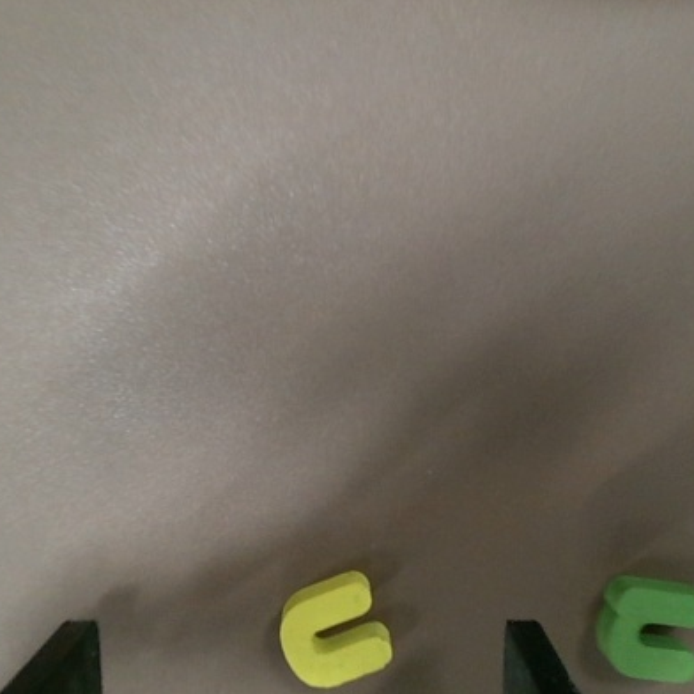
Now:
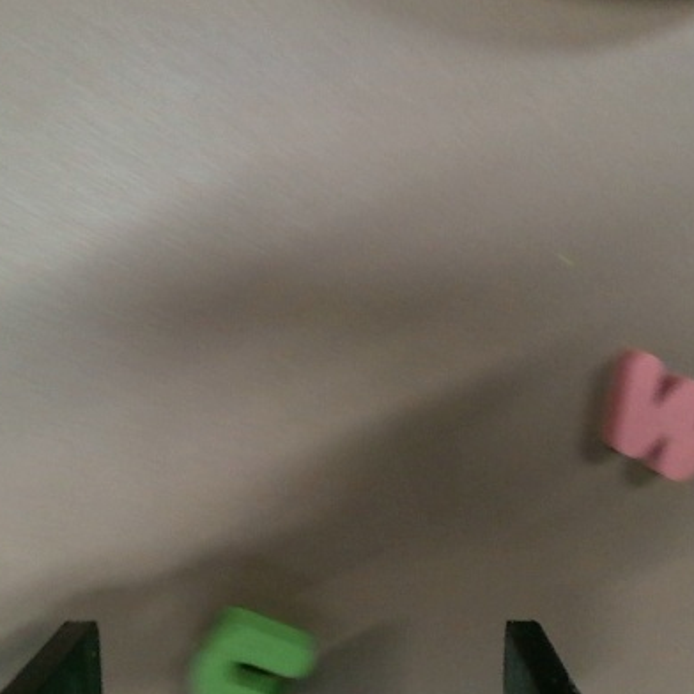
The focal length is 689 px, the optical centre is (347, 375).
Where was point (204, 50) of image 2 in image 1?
[468, 77]
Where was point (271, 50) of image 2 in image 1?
[525, 57]
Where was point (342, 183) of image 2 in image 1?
[617, 154]
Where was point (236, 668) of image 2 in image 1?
[637, 633]
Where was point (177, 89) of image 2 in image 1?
[454, 118]
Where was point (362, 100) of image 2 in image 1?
[614, 74]
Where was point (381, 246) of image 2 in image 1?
[666, 201]
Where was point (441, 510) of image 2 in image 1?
out of view
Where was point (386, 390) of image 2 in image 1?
out of view
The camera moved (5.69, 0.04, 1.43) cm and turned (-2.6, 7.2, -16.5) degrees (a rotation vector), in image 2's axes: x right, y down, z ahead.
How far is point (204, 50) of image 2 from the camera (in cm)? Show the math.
In image 1: (468, 77)
Lens distortion: small
With the camera's turn undone = (468, 77) rotated by (2.6, -7.2, 16.5) degrees = (466, 81)
Disparity in x = 466 - 204 = 262 px
Pixels from centre = 466 - 347 = 119 px
Depth = (focal length · move right - pixels from centre · move ahead) / disparity = (689 · 5.69 - 119 · 1.43) / 262 = (3920.41 - 170.17) / 262 = 3750.24 / 262 = 14.3 cm
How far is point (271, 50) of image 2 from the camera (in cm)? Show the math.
In image 1: (525, 57)
Lens distortion: small
With the camera's turn undone = (525, 57) rotated by (2.6, -7.2, 16.5) degrees = (524, 81)
Disparity in x = 524 - 271 = 253 px
Pixels from centre = 524 - 347 = 177 px
Depth = (focal length · move right - pixels from centre · move ahead) / disparity = (689 · 5.69 - 177 · 1.43) / 253 = (3920.41 - 253.11) / 253 = 3667.3 / 253 = 14.5 cm
